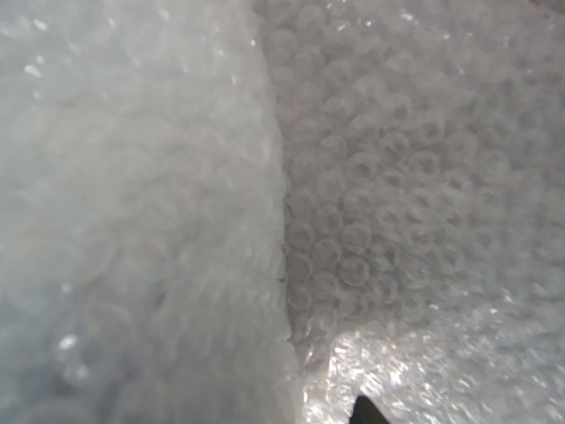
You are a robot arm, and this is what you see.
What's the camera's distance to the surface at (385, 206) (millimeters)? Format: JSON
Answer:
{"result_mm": 126}
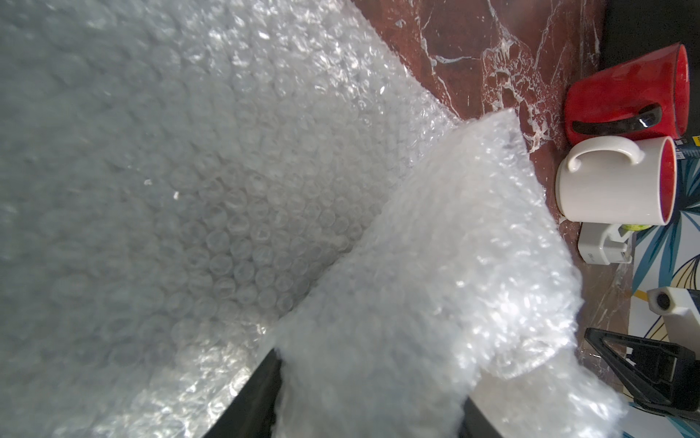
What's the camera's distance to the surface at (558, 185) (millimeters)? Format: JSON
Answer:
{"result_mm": 297}
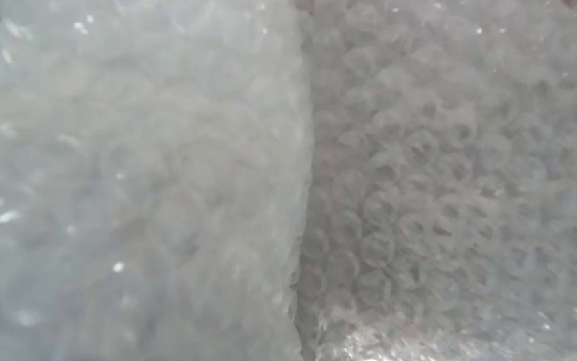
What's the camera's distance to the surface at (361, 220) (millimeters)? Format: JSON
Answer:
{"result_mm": 138}
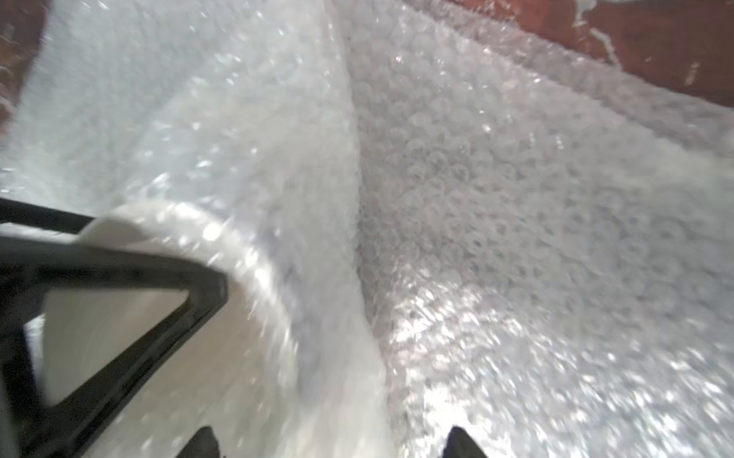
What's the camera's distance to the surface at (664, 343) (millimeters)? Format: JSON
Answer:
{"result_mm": 158}
